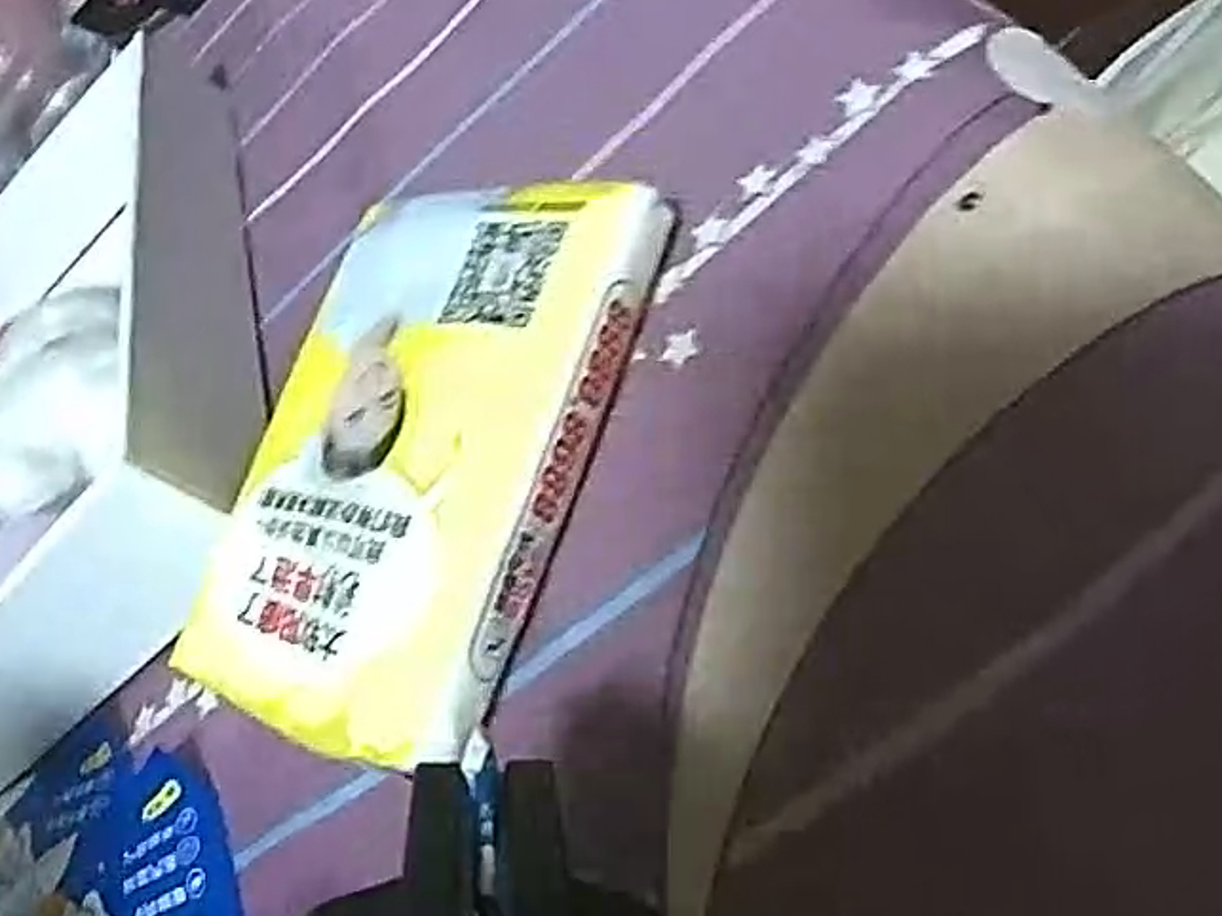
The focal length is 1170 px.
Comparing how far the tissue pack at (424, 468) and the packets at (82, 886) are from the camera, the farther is the packets.
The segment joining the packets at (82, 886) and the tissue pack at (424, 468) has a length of 11.8 centimetres.
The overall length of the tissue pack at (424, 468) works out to 9.8 centimetres.
